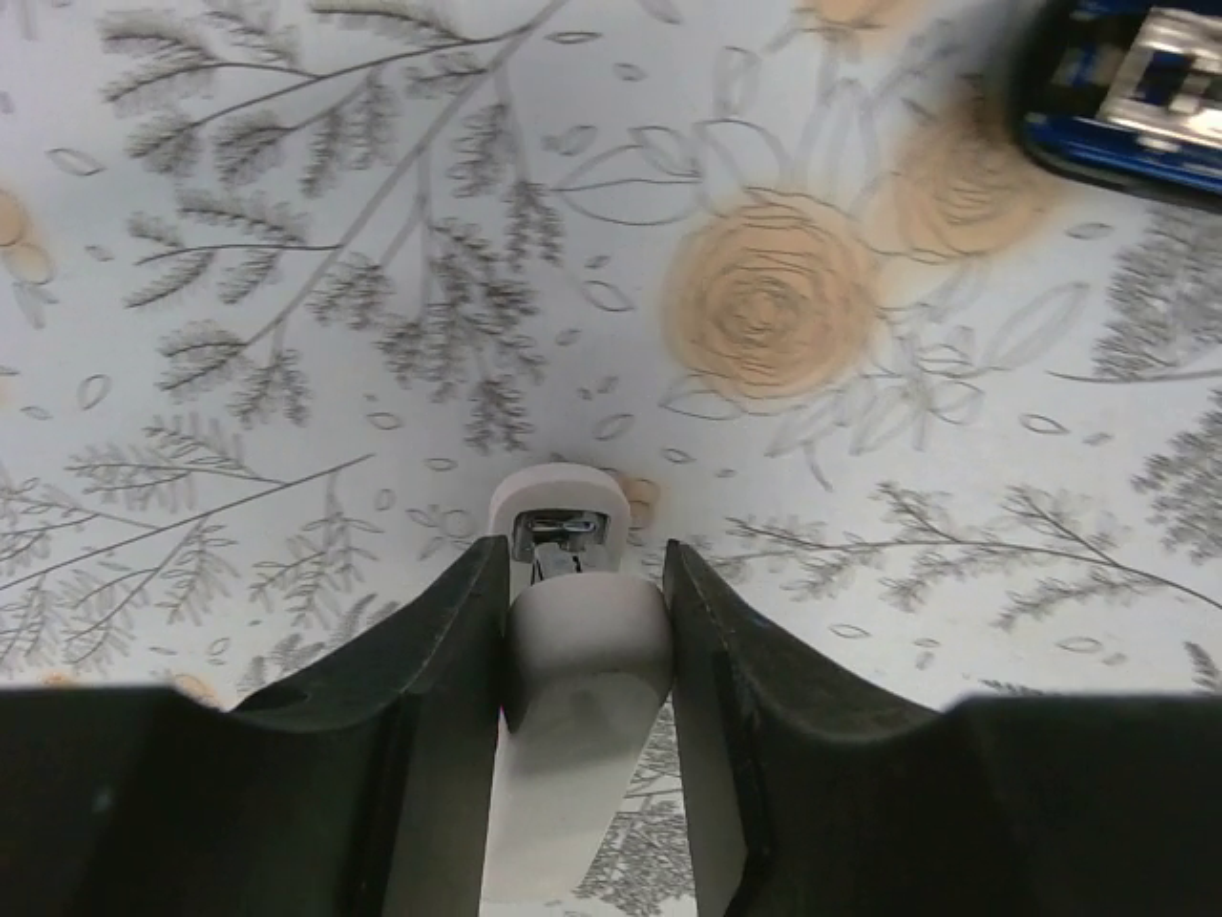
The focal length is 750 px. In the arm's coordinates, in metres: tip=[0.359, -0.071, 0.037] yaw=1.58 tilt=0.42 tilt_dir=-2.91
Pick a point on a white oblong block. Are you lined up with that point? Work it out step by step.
White oblong block: pixel (587, 635)
Spot straight below the gripper: (589, 555)
Gap right in the image ≈ 0.003 m
Gap up in the image ≈ 0.005 m (measured parallel to the ground, though from here the point appears below the landing spot)
Image right, in the arm's axes = (cos(yaw), sin(yaw)) = (cos(1.58), sin(1.58)) = (-0.009, 1.000)
Image up, in the arm's axes = (-sin(yaw), cos(yaw)) = (-1.000, -0.009)
Move = gap right × image right + gap up × image up = 0.003 × (-0.009, 1.000) + 0.005 × (-1.000, -0.009) = (-0.005, 0.003) m
New position = tip + move = (0.359, -0.071) + (-0.005, 0.003) = (0.354, -0.068) m
Distance to move = √((-0.005)² + 0.003²) = 0.006 m
Lined up (within 0.02 m)? 0.006 < 0.02, so yes
